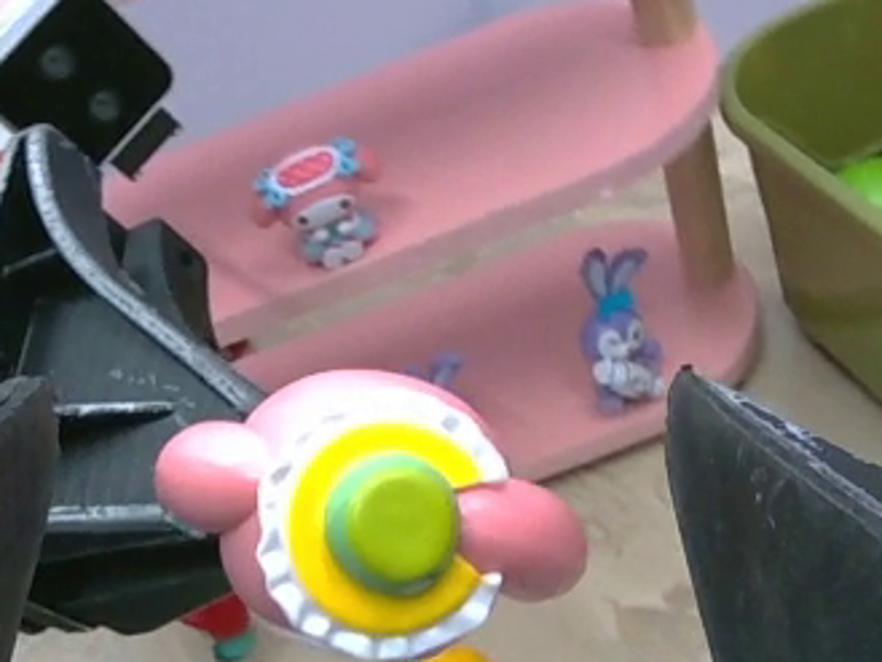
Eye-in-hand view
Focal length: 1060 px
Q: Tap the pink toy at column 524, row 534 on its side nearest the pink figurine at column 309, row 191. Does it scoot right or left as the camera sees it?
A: right
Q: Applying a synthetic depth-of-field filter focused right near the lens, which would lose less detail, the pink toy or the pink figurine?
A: the pink toy
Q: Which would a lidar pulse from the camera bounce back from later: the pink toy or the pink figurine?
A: the pink figurine
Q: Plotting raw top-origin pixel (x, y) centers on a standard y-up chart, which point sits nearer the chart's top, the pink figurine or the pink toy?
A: the pink toy
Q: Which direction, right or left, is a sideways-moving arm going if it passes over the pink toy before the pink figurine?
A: left
